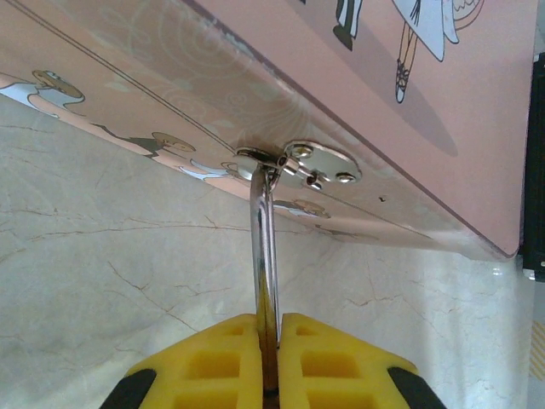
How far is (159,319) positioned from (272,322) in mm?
72

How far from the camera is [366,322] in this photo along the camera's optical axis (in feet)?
0.72

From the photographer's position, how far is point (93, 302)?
11.5cm

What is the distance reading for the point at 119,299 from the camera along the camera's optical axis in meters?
0.12

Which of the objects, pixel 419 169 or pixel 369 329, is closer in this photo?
pixel 419 169

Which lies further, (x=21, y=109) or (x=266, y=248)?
(x=21, y=109)

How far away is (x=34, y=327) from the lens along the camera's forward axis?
104 mm

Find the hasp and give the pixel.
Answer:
[319, 162]

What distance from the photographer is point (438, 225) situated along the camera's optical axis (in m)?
0.11

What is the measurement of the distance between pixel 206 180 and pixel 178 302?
5.1cm

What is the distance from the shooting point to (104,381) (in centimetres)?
11.7

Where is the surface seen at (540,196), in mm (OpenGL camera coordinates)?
(348, 12, -422)

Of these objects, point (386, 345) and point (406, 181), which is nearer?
point (406, 181)

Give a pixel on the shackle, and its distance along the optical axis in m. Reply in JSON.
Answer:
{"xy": [266, 248], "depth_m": 0.074}

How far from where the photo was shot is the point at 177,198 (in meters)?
0.14

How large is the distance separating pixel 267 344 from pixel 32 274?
0.08 metres

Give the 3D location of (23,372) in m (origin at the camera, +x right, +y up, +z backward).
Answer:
(-0.075, -0.052, -0.102)

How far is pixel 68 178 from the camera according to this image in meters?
0.11

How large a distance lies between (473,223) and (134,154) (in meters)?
0.12
